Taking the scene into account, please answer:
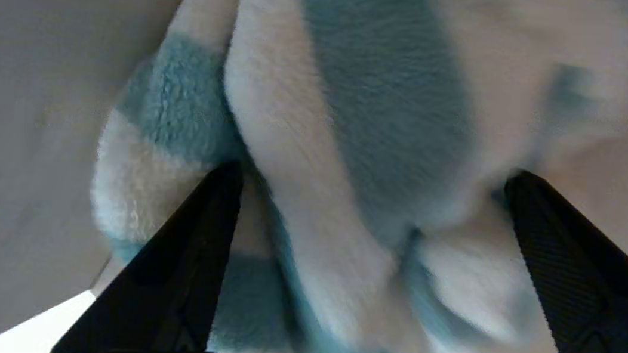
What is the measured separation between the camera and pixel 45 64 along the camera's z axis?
115 mm

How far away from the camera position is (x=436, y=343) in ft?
0.418

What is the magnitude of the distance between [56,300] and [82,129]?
13.1 cm

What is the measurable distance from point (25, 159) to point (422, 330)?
145 mm

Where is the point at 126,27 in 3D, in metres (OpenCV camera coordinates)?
(-0.059, -0.047, 0.129)

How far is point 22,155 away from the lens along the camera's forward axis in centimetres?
13.3

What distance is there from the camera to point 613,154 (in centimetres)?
15.2

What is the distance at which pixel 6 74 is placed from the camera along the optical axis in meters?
0.108

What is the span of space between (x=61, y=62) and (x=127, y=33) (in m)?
0.022

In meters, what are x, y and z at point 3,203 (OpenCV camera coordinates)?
(-0.107, 0.009, 0.141)

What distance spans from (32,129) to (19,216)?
4.5 cm

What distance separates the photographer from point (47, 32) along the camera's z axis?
10.9cm

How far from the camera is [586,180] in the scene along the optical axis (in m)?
0.155

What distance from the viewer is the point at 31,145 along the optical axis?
0.132 m

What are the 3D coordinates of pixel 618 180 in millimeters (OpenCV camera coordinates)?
(127, 2, 153)

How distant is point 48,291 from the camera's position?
21.0cm
